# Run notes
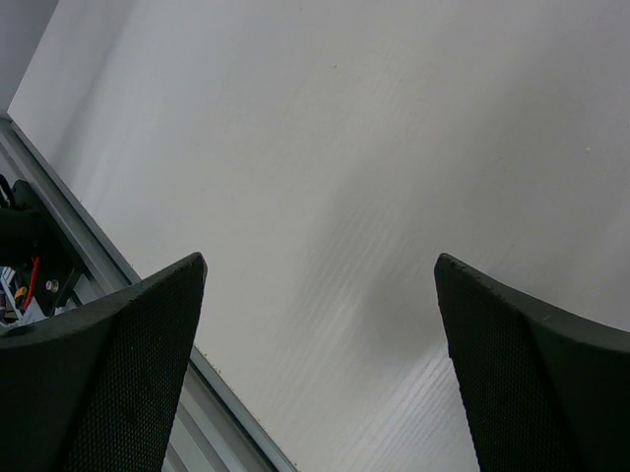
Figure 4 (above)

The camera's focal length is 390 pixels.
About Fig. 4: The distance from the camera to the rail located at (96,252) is 369 mm.
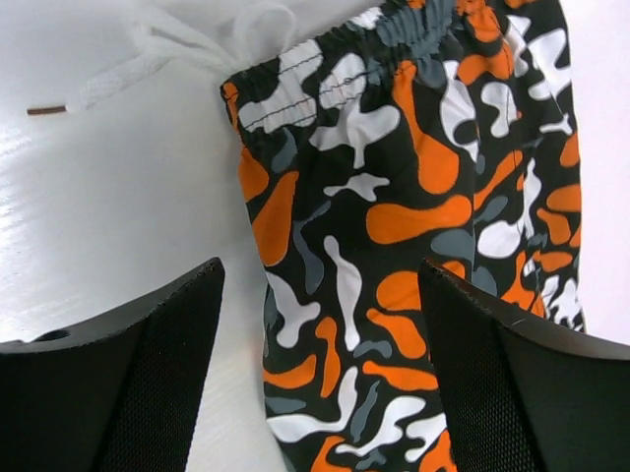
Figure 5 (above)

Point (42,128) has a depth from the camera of 148 mm.
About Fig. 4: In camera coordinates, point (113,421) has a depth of 94 mm.
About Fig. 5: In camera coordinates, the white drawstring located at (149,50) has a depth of 162 mm.
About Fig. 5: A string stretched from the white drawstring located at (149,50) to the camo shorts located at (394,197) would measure 126 mm.
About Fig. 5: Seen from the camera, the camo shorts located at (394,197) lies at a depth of 184 mm.
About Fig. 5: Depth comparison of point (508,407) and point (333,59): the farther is point (333,59).
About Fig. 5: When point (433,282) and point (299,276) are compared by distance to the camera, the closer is point (433,282).
